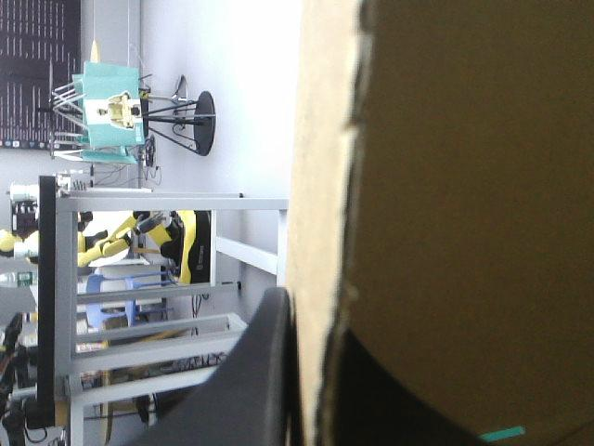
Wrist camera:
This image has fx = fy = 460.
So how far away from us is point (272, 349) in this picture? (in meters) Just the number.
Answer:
0.09
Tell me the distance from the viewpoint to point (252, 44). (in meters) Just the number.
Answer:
2.42
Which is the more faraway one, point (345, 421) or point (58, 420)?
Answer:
point (58, 420)
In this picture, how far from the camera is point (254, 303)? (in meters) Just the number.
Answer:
2.58
